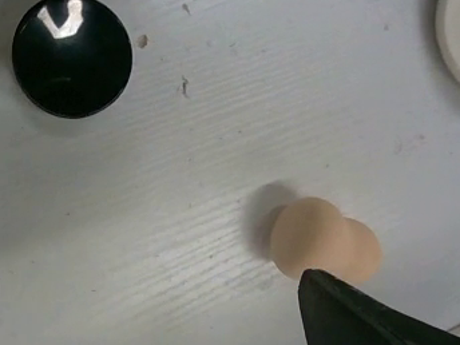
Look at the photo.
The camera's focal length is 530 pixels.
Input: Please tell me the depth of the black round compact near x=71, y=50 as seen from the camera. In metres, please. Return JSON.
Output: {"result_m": 0.196}
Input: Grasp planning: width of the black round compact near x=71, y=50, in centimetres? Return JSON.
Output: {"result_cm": 4.4}
